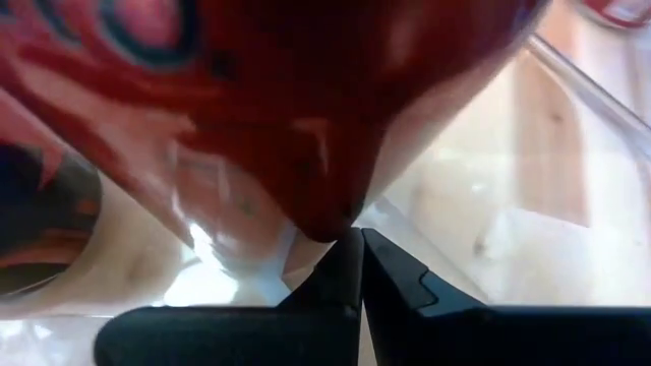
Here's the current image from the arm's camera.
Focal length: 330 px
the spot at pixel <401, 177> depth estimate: 147 millimetres
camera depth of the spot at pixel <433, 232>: 141 millimetres
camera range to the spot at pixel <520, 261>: 145 millimetres
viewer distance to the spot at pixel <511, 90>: 176 millimetres
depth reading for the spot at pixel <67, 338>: 105 millimetres
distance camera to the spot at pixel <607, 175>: 170 millimetres
